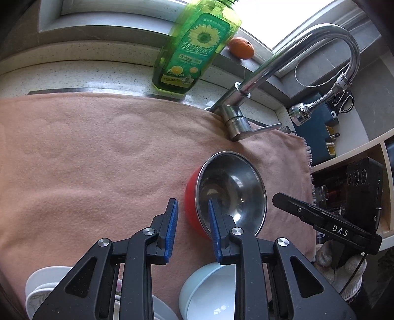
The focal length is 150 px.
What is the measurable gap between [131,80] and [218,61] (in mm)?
213

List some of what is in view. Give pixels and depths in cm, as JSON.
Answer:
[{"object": "pink towel", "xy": [86, 160], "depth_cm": 14.4}, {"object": "white bowl", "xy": [209, 290], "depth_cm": 13.8}, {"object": "chrome faucet", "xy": [262, 76], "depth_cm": 18.7}, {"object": "orange", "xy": [241, 48], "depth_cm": 29.0}, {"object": "blue holder", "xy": [317, 128], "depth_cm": 39.0}, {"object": "green dish soap bottle", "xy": [194, 49], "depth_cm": 18.9}]

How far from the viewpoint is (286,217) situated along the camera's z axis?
0.290 meters

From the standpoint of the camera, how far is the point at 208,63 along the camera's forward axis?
0.738 ft

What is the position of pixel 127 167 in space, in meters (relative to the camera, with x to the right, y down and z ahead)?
(-0.080, 0.004, 0.167)

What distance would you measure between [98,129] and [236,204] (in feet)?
0.690

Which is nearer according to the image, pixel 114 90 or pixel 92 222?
pixel 92 222

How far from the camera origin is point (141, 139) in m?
0.189

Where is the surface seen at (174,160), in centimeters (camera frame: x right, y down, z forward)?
(-2.6, -0.4, 20.1)

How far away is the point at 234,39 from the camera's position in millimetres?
286

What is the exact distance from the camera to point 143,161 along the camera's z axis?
0.180 meters

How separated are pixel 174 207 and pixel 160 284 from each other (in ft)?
0.400

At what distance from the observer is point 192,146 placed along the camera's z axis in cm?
22.2

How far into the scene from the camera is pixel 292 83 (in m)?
0.430

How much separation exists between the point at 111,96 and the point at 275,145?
36.7 centimetres

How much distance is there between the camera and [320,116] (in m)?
0.377

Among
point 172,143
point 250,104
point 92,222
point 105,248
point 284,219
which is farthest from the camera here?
point 250,104

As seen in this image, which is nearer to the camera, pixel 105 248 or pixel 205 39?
pixel 105 248
